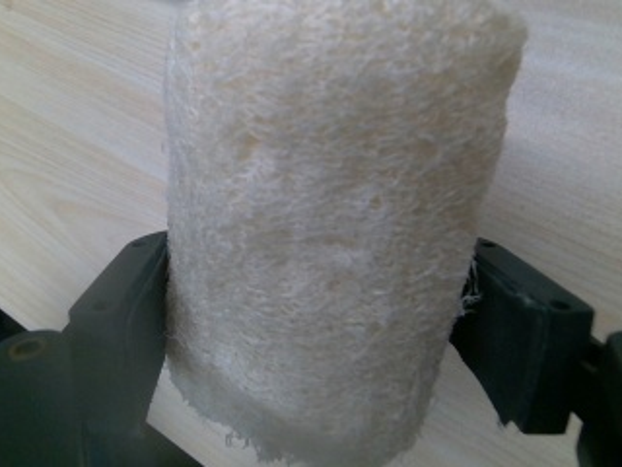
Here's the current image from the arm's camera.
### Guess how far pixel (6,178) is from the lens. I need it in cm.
I'd estimate 20.2 cm.

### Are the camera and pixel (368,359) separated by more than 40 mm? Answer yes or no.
Yes.

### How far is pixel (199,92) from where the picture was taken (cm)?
Close to 5.8 cm.

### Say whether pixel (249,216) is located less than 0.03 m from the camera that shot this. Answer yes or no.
No.

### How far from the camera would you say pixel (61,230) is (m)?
It's about 0.195 m away.

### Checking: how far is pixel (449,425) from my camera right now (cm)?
Roughly 15.0 cm from the viewpoint.

